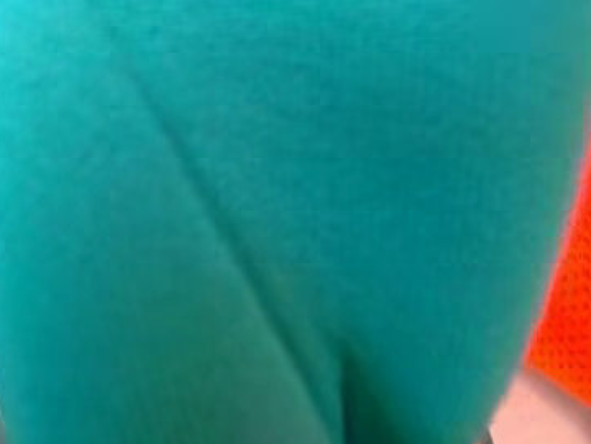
point (82, 158) z distance from camera - 5.1 cm.
distance from camera to point (97, 81) - 5.1 cm.
point (444, 64) camera range - 5.5 cm.
distance camera to point (494, 86) - 5.7 cm.
point (164, 305) depth from viewpoint - 5.0 cm.
